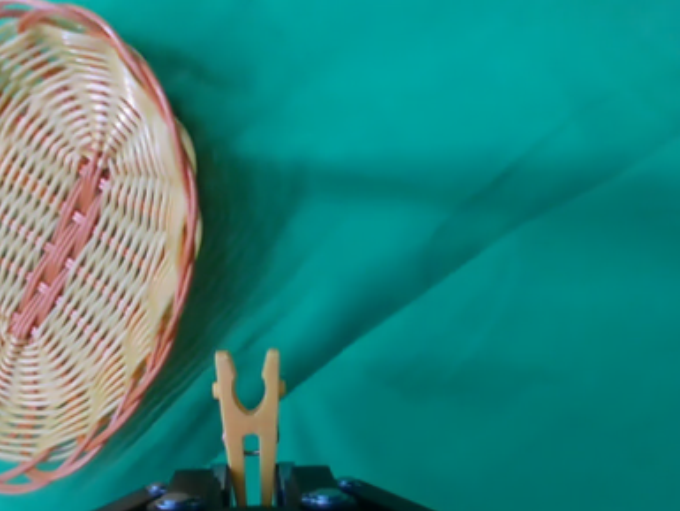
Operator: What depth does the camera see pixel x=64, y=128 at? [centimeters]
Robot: It's roughly 30.9 cm from the lens.
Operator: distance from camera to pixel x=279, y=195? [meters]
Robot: I'd estimate 0.288 m.
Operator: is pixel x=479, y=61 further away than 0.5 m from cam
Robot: No
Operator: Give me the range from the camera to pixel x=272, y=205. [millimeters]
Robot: Maybe 290 mm.
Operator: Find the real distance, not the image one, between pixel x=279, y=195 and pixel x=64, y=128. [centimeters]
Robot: 9.4 cm
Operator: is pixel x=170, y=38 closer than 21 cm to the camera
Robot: No
